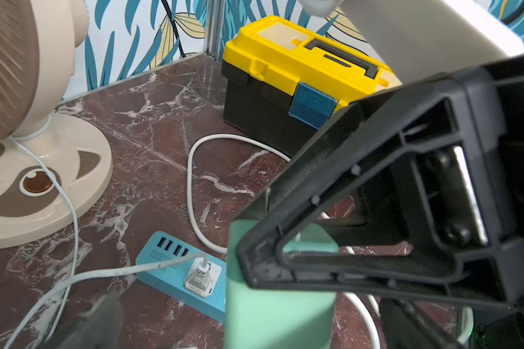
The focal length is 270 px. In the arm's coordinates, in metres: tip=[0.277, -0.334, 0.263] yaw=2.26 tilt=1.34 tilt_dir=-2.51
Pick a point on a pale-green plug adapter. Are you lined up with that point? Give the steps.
Pale-green plug adapter: at (274, 320)
Going straight down, the gripper lands at: (249, 300)
Error right in the image ~ 0.010 m
Error up in the image ~ -0.004 m
Image right, in the arm's axes = (cos(yaw), sin(yaw)) = (cos(2.26), sin(2.26)) = (-0.636, 0.772)
Image up, in the arm's axes = (-sin(yaw), cos(yaw)) = (-0.772, -0.636)
Move = error right * image right + error up * image up = 0.010 * (-0.636, 0.772) + (-0.004) * (-0.772, -0.636) = (-0.003, 0.010) m
Target = tip + move = (0.277, -0.334) + (-0.003, 0.010) = (0.274, -0.324) m
Length of the move = sqrt((-0.003)**2 + 0.010**2) = 0.010 m
Lined up (within 0.02 m)? 0.010 < 0.02, so yes
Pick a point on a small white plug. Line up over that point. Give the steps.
Small white plug: at (199, 277)
Going straight down, the gripper lands at: (249, 300)
Error right in the image ~ -0.009 m
Error up in the image ~ 0.107 m
Image right, in the arm's axes = (cos(yaw), sin(yaw)) = (cos(2.26), sin(2.26)) = (-0.636, 0.772)
Image up, in the arm's axes = (-sin(yaw), cos(yaw)) = (-0.772, -0.636)
Move = error right * image right + error up * image up = -0.009 * (-0.636, 0.772) + 0.107 * (-0.772, -0.636) = (-0.077, -0.075) m
Target = tip + move = (0.277, -0.334) + (-0.077, -0.075) = (0.200, -0.409) m
Length of the move = sqrt((-0.077)**2 + (-0.075)**2) = 0.107 m
Already lined up (within 0.02 m)? 0.107 >= 0.02, so no
